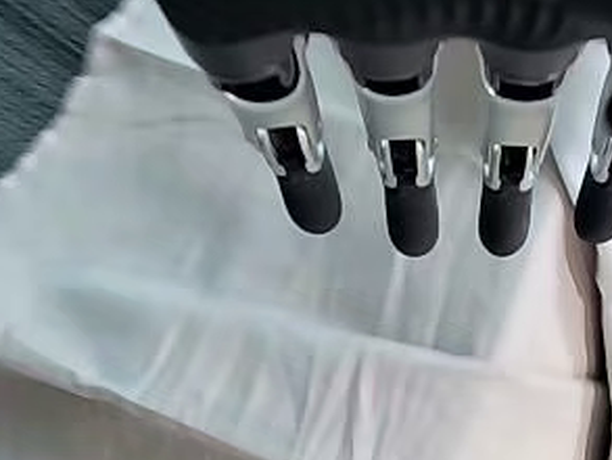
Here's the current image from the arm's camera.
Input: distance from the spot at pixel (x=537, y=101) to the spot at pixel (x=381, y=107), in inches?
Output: Somewhere around 1.3 in.
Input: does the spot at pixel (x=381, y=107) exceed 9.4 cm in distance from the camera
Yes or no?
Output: Yes
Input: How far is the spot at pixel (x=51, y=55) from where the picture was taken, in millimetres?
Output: About 658 mm from the camera.
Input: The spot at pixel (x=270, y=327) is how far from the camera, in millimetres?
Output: Somewhere near 279 mm.
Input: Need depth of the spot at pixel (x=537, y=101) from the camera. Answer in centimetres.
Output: About 13.9 cm from the camera.
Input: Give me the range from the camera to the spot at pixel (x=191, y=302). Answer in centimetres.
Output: Looks like 29.8 cm.
